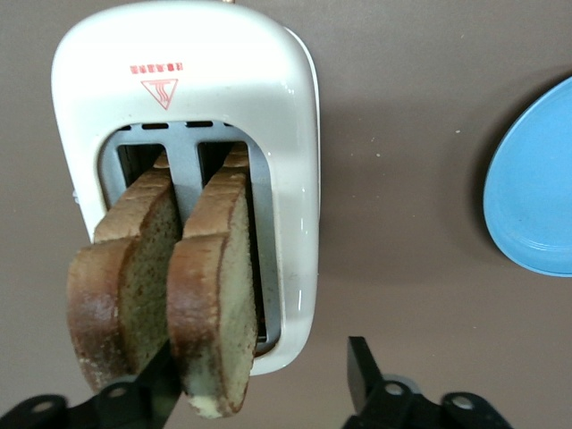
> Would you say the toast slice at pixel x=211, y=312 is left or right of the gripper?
left
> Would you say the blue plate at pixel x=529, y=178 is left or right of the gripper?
right
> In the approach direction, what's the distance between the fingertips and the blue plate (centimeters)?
about 16.3 centimetres
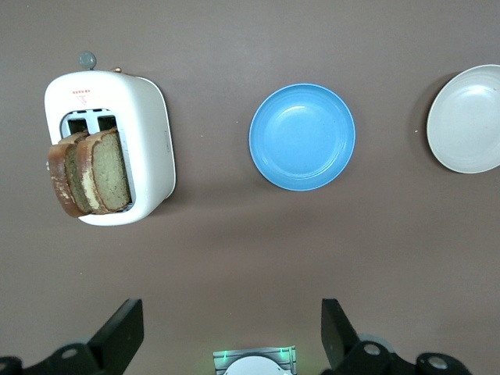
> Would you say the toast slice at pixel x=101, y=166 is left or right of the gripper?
left
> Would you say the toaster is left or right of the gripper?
left
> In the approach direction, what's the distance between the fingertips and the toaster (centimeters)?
about 26.0 centimetres
